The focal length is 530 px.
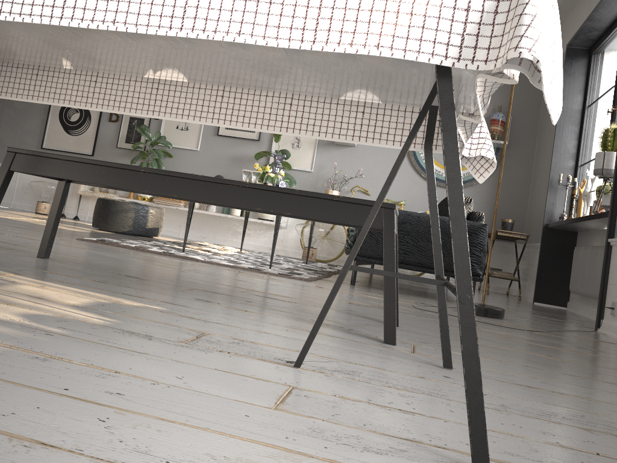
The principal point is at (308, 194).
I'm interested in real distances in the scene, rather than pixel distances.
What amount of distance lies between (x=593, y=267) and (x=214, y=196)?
141 inches

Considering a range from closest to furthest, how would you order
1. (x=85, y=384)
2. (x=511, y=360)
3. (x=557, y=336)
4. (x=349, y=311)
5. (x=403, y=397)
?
(x=85, y=384)
(x=403, y=397)
(x=511, y=360)
(x=349, y=311)
(x=557, y=336)

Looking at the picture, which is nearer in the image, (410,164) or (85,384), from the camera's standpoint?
(85,384)

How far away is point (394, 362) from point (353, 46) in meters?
0.94

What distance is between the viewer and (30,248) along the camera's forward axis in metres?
2.80

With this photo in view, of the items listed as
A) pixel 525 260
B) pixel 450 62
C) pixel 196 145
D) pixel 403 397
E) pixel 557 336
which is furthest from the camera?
pixel 196 145

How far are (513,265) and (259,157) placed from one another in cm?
327

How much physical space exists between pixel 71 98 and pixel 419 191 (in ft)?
16.7

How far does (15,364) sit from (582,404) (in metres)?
1.29

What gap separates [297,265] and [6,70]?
10.7 feet

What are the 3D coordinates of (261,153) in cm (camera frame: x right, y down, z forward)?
(-58, -52, 663)

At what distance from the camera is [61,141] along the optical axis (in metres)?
7.39

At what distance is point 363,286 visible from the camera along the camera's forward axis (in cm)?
389

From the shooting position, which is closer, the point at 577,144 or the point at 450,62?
the point at 450,62

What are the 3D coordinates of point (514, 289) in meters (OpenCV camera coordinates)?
(2.37, 1.08, 6.12)

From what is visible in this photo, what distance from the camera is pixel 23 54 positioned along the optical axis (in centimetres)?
177

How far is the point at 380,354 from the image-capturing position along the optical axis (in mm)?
1551

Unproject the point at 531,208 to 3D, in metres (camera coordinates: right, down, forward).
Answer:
(2.53, 0.15, 6.06)

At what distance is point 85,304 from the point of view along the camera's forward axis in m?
1.57

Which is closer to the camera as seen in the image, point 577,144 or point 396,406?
point 396,406

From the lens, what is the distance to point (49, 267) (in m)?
2.20

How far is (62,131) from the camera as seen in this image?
7407 millimetres

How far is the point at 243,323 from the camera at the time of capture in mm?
1673
